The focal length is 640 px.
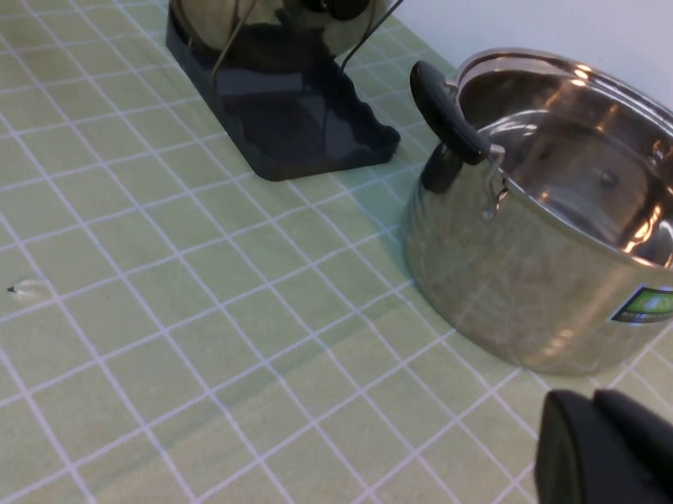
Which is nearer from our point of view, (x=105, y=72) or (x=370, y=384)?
(x=370, y=384)

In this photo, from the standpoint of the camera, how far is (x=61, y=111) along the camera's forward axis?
468 millimetres

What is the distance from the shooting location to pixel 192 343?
377mm

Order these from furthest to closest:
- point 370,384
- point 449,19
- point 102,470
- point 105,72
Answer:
point 449,19, point 105,72, point 370,384, point 102,470

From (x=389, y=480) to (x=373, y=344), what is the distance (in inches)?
3.55

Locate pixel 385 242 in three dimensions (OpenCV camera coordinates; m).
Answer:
(0.039, -0.018, 0.485)

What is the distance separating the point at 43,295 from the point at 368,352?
0.197 metres

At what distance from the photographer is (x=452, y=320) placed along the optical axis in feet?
1.461

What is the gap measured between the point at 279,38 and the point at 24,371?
0.317 meters

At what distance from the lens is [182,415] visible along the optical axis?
34.6cm

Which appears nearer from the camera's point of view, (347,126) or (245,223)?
(245,223)

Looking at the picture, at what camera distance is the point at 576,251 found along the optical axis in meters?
0.359

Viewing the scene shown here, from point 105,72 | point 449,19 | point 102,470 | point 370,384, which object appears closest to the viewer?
point 102,470

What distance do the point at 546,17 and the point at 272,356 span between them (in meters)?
0.476

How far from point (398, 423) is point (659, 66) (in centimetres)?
44.1

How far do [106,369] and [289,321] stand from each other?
0.373 ft

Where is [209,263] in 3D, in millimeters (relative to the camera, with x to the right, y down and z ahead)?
(-82, -2, 420)

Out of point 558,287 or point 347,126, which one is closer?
point 558,287

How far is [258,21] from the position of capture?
48.7 cm

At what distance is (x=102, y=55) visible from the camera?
52.4cm

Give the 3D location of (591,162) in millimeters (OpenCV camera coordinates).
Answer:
(212, -86, 530)

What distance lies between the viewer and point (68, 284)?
377 millimetres

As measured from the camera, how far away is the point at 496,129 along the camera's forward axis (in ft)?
1.622
